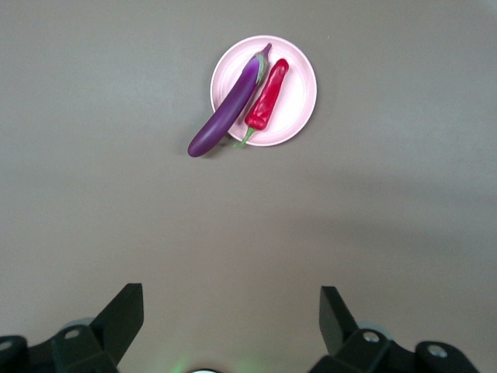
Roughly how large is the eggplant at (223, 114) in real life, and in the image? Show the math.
Actual span: about 23.5 cm
Edge pixels: (194, 156), (268, 54)
Apparent span = sqrt((268 - 194)^2 + (156 - 54)^2) = 126 px
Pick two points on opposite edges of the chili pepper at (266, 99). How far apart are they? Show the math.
Actual span: about 16.6 cm
Edge pixels: (245, 143), (286, 60)
Apparent span = sqrt((286 - 245)^2 + (143 - 60)^2) = 93 px
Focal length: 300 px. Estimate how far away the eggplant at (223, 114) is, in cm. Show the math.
Depth = focal length * actual span / apparent span = 300 * 23.5 / 126 = 56.0 cm
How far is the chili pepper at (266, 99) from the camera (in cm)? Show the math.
Depth = focal length * actual span / apparent span = 300 * 16.6 / 93 = 53.5 cm
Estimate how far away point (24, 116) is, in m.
0.618
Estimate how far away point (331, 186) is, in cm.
61.5
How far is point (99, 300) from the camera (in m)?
0.693
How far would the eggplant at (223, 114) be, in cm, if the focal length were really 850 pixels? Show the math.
Depth = focal length * actual span / apparent span = 850 * 23.5 / 126 = 158.5 cm
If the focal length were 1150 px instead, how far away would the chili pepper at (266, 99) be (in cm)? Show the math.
Depth = focal length * actual span / apparent span = 1150 * 16.6 / 93 = 205.3 cm
